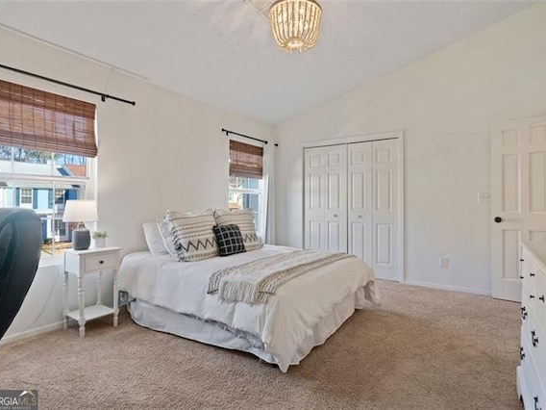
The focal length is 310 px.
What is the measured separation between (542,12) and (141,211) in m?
4.92

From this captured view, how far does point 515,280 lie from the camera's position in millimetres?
3395

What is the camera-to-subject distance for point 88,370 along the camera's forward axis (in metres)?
2.11

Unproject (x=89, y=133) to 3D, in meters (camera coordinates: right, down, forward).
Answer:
(-1.74, -0.68, 3.06)

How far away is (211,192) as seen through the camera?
432cm

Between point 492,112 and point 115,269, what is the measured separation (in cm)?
443

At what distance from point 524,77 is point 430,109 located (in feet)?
3.29

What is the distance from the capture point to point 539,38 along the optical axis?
3.35 m

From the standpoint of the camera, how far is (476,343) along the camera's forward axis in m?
2.41

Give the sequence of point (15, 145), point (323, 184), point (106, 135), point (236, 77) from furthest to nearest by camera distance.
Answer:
point (323, 184)
point (236, 77)
point (106, 135)
point (15, 145)

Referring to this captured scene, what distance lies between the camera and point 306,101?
4.76 meters

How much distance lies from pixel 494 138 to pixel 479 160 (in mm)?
298

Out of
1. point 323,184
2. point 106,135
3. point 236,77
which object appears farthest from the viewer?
point 323,184

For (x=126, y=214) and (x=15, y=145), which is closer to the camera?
(x=15, y=145)

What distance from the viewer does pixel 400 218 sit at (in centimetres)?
426

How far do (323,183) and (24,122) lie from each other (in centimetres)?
371

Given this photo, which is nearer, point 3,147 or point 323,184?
point 3,147

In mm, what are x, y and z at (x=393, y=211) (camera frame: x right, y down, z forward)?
(1705, 88, 4347)

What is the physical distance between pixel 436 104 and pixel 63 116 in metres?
4.19

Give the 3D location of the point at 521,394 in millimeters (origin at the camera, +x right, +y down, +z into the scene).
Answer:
(1347, 1023, 1642)

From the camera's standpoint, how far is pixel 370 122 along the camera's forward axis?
4515 millimetres

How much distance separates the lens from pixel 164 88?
3690 millimetres

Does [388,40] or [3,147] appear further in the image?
[388,40]
